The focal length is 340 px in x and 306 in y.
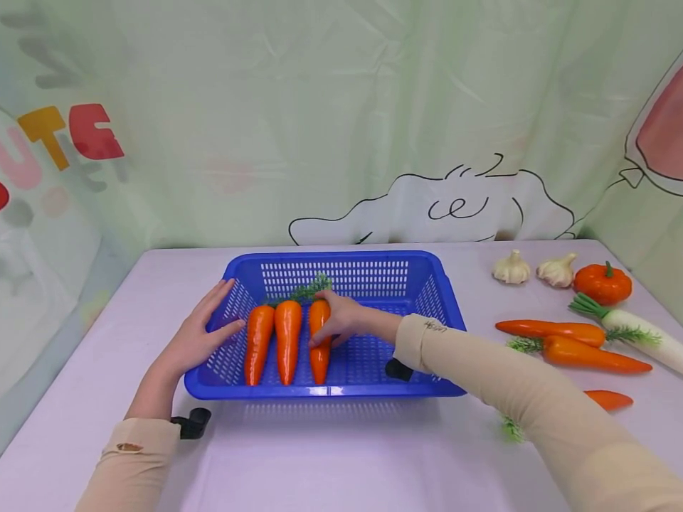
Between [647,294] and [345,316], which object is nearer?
[345,316]

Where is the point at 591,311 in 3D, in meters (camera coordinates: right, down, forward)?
(0.417, 0.102, 0.563)

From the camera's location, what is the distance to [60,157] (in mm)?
537

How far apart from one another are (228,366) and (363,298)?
256 millimetres

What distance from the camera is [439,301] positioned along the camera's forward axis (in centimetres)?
50.7

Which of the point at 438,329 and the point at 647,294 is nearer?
the point at 438,329

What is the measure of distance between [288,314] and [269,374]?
0.103 metres

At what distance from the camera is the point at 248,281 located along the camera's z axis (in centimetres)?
57.6

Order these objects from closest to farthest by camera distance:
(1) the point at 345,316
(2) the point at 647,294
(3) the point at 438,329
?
(3) the point at 438,329 → (1) the point at 345,316 → (2) the point at 647,294

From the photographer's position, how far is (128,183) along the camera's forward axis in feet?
2.133

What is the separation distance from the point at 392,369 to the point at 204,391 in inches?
9.05

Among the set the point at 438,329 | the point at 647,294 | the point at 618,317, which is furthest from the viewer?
the point at 647,294

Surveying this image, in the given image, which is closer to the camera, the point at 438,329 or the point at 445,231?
the point at 438,329

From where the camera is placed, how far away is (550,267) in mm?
620

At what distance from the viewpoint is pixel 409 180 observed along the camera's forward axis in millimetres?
639

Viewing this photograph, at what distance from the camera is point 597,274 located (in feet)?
1.921

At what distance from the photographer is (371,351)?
0.533 metres

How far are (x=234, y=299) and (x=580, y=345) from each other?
0.525 metres

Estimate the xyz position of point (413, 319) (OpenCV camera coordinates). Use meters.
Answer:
(0.081, 0.079, 0.380)

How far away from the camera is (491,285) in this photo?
0.637 meters

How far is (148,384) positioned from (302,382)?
201 millimetres

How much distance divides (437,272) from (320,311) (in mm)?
196

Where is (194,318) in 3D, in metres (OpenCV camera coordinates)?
(-0.193, 0.090, 0.447)
